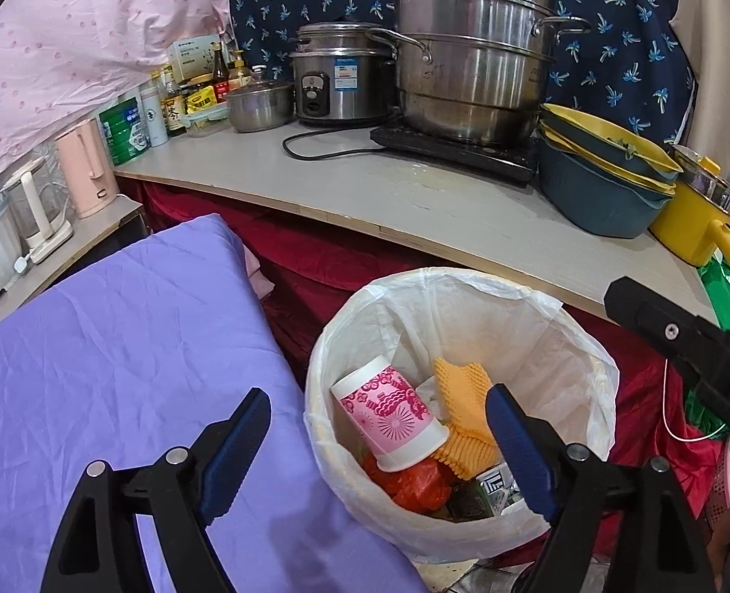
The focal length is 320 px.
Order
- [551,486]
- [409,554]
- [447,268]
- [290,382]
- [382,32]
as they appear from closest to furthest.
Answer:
[551,486] → [409,554] → [290,382] → [447,268] → [382,32]

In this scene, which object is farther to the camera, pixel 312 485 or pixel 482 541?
pixel 312 485

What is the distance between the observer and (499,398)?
97 millimetres

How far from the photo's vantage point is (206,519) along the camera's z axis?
56 mm

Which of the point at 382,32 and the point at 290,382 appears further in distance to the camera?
the point at 382,32

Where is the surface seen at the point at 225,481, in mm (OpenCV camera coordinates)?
(-38, 49, 70)

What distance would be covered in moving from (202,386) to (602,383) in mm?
339

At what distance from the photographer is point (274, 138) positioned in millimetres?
629

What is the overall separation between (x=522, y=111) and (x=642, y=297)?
17.95 inches

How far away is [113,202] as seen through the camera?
0.613 meters

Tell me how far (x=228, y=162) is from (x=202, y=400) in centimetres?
47.5

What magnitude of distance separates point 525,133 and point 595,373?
421 mm

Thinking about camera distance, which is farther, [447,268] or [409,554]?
[447,268]

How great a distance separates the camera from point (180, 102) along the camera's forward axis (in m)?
0.741

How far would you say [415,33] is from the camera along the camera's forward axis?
1.151ft

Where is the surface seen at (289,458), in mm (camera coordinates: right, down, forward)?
(-55, 117, 205)

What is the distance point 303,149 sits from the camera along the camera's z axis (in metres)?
0.548

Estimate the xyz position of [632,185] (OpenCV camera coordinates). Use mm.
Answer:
(319, -136, 267)

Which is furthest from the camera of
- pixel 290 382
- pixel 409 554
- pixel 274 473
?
pixel 290 382

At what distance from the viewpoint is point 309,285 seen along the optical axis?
1.832 feet

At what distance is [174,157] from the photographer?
0.619 meters

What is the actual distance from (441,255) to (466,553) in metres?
0.275

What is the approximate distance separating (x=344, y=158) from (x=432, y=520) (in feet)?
1.696
